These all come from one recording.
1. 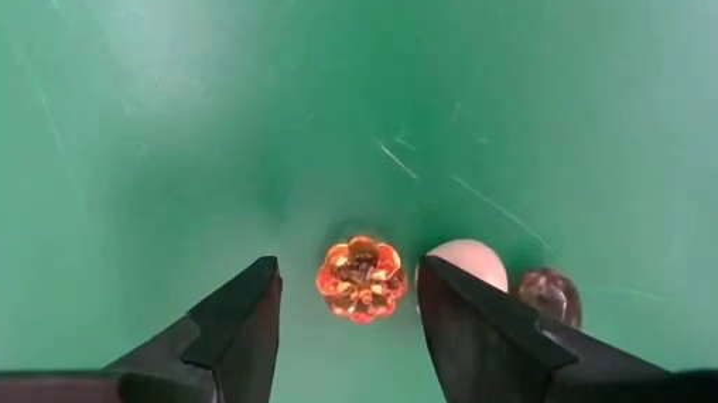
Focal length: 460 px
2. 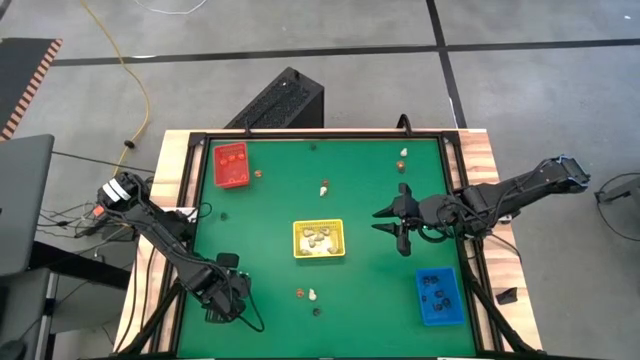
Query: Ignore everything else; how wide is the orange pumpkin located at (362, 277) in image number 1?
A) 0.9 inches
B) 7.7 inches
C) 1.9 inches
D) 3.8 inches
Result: A)
